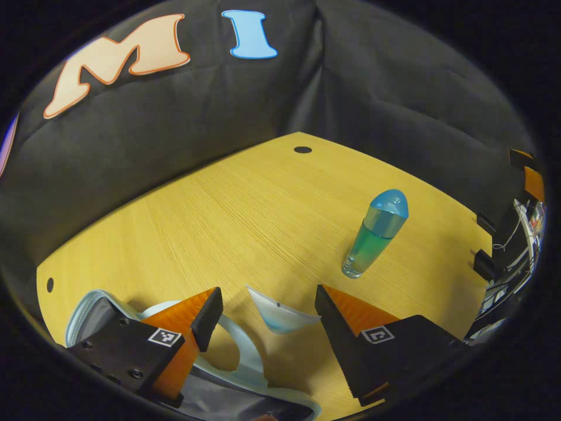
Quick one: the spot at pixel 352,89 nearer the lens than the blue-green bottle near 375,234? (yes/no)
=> No
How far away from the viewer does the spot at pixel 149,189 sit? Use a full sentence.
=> The camera sees the spot at pixel 149,189 at a depth of 39.2 cm.
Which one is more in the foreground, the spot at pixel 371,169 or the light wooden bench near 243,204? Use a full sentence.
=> Comparing the spot at pixel 371,169 with the light wooden bench near 243,204, the nearer to the camera is the light wooden bench near 243,204.
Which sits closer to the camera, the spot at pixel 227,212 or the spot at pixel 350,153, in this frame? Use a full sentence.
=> In the depth comparison of the spot at pixel 227,212 and the spot at pixel 350,153, the closer one is the spot at pixel 227,212.
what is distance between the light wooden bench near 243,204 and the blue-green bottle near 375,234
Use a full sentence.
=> From the light wooden bench near 243,204 to the blue-green bottle near 375,234 it is 24.8 cm.
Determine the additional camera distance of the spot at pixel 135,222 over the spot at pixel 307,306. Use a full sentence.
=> The difference in camera distance, the spot at pixel 135,222 minus the spot at pixel 307,306, is 11.2 cm.
